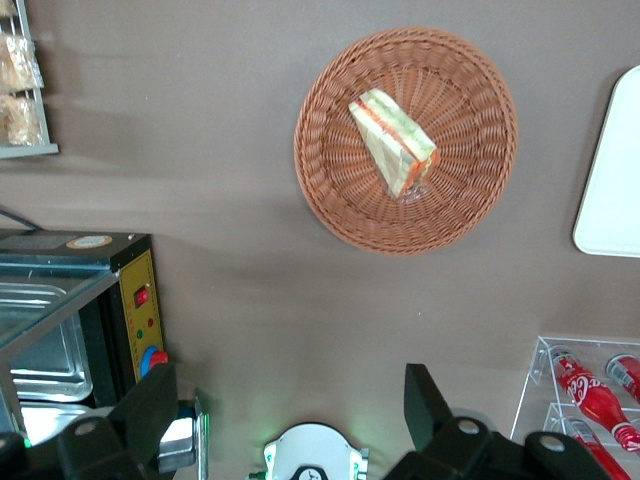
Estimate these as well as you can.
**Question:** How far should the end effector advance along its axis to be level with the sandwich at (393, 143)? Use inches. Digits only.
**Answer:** 12.7

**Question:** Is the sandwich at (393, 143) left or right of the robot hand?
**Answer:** right

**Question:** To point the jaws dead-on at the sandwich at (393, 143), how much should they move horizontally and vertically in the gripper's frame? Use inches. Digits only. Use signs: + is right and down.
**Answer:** (3.9, -4.8)

